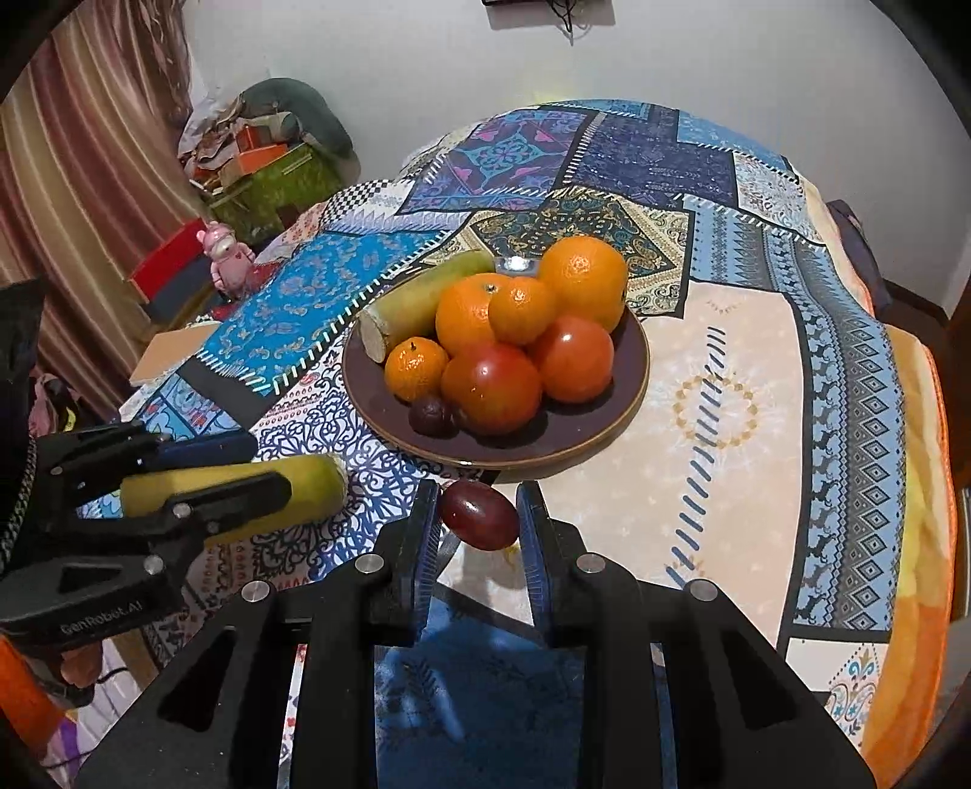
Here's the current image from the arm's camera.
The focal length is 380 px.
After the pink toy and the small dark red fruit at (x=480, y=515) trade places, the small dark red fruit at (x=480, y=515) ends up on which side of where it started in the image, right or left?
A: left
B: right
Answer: A
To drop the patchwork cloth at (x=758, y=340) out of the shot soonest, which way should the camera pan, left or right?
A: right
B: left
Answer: B
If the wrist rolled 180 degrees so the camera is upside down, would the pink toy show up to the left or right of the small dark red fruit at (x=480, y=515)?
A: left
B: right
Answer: B
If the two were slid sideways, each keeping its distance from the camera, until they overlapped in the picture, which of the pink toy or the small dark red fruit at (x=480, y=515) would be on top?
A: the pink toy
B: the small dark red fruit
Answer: B
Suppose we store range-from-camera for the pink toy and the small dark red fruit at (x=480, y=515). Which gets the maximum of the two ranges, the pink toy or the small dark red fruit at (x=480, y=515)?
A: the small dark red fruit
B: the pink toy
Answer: B
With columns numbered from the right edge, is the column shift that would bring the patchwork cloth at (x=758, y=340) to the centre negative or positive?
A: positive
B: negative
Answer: A
